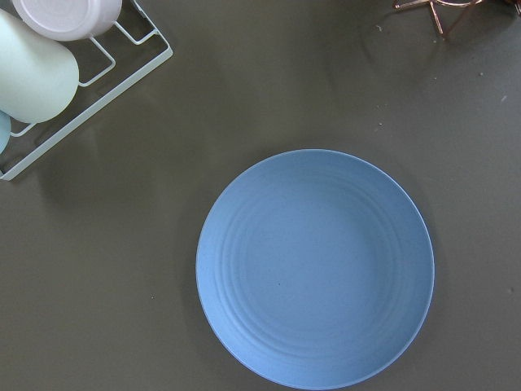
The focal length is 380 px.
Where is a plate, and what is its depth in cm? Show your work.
Pixel: (315, 270)
Edges: (229, 183), (401, 355)
Size in the image = √((401 - 229)² + (355 - 183)²) = 243 px
Real size ≈ 22.9 cm
Depth = focal length · real size / size in the image = 380 · 22.9 / 243 = 35.8 cm
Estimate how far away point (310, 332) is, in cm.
37.6
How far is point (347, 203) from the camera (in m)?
0.387
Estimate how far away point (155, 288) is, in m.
0.389
